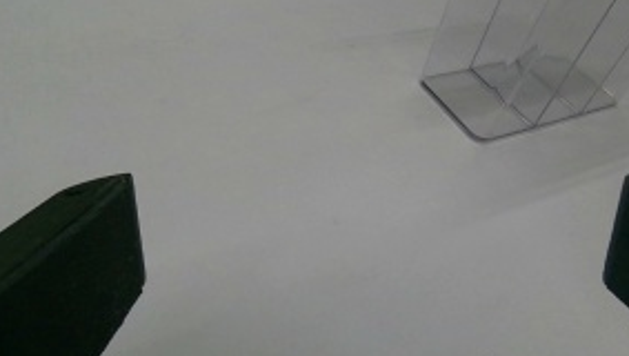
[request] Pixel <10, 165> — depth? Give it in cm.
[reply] Its depth is about 20.1 cm.
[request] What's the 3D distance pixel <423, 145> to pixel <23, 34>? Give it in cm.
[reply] About 21.7 cm, straight-line.
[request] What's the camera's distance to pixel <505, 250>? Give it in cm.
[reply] Looks like 20.6 cm.
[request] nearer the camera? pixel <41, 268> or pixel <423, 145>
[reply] Pixel <41, 268>, I think.
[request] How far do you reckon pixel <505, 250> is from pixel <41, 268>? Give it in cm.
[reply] Best guess: 18.6 cm.
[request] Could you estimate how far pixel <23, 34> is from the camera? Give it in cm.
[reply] About 26.1 cm from the camera.
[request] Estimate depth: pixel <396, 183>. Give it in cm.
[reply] 22.5 cm from the camera.
